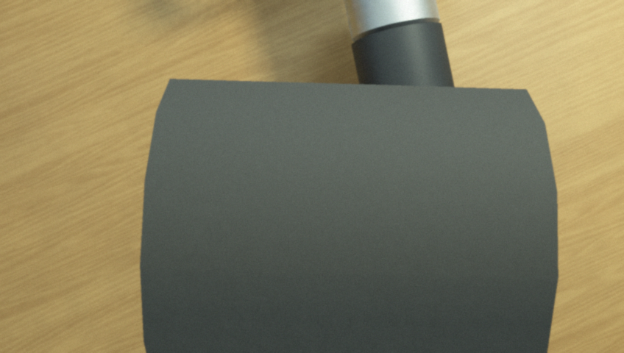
Camera distance of the spot at pixel [503, 195]? Roughly is fine. 147 millimetres
Which sits further from the lens, the spot at pixel [451, 45] or the spot at pixel [464, 201]? the spot at pixel [451, 45]
Which is the more faraway one, the spot at pixel [323, 109] or the spot at pixel [439, 26]? the spot at pixel [439, 26]
How far into the scene is the spot at pixel [508, 288], counting from the camera? Roughly is fine. 146 millimetres
Depth of the spot at pixel [506, 267] from the viewer? Roughly is fine. 145 millimetres
